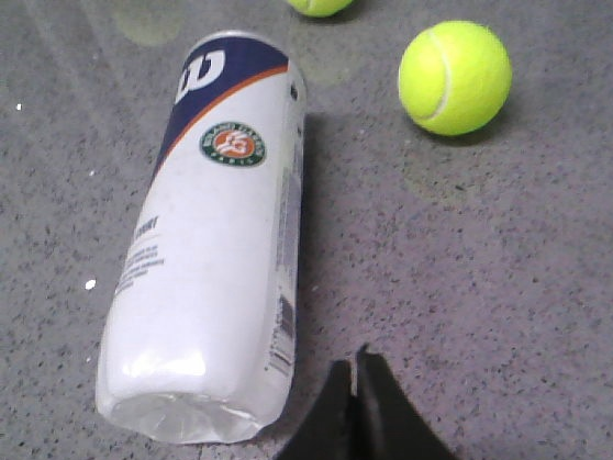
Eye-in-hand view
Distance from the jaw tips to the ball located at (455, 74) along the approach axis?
~209 millimeters.

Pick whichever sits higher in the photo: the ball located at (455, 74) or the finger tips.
The ball located at (455, 74).

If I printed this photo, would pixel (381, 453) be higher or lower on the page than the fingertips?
Lower.

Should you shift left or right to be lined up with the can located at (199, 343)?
Left.

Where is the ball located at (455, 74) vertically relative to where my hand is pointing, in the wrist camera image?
Up 58 millimeters.

